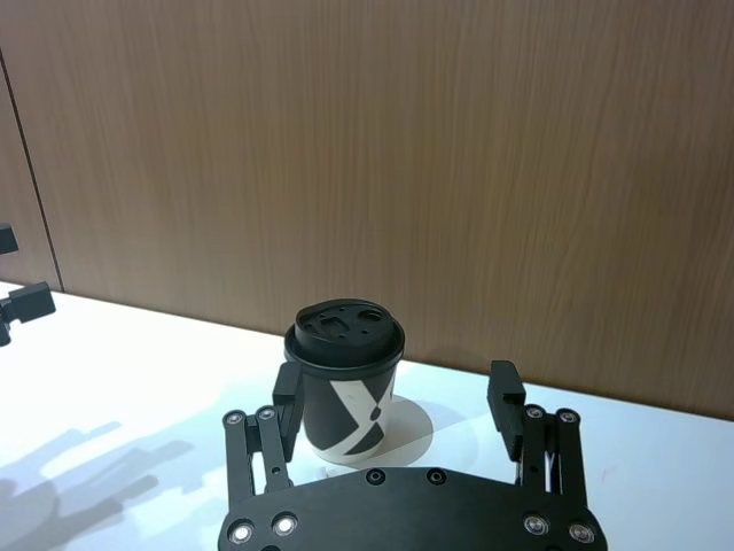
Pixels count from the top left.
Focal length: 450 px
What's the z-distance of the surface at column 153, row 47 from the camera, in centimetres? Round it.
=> 44 centimetres
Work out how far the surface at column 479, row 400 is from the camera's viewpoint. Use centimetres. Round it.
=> 42 centimetres
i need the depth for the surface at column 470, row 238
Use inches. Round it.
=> 16 inches
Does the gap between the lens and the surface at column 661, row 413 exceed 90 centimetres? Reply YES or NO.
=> NO
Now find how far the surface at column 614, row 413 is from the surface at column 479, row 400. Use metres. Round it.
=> 0.12 metres
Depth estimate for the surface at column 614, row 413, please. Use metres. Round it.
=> 0.40 metres
